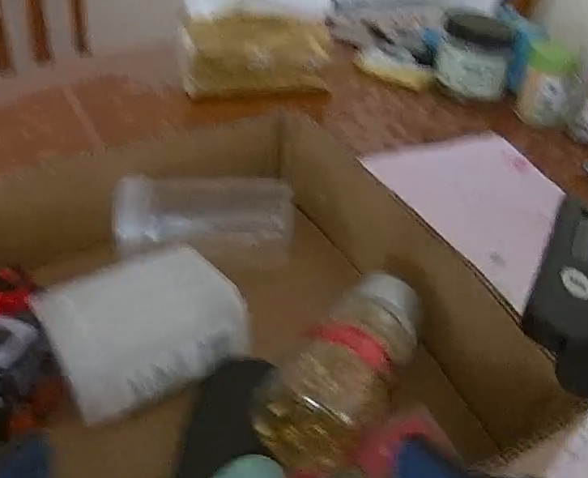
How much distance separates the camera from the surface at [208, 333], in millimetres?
250 millimetres
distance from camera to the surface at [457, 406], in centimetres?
27.4 centimetres
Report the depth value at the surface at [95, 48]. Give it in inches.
48.7 inches
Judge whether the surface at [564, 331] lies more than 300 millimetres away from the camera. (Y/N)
N
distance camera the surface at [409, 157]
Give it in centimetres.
47.2 centimetres
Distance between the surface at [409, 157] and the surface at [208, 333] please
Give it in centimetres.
27.7 centimetres
